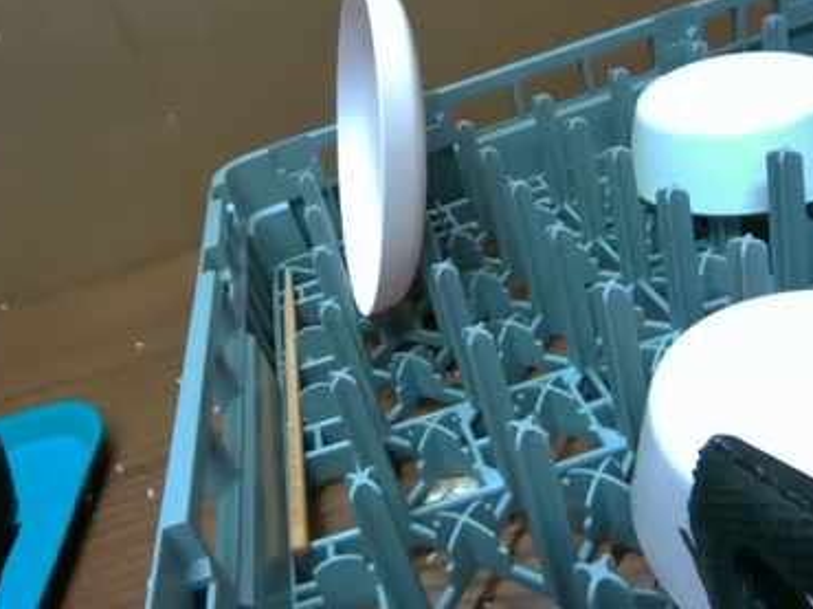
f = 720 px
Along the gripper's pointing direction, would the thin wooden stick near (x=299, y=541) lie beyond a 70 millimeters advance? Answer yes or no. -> yes
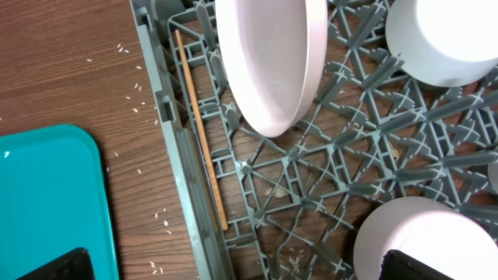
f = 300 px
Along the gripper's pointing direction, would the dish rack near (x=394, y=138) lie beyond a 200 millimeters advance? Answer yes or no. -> yes
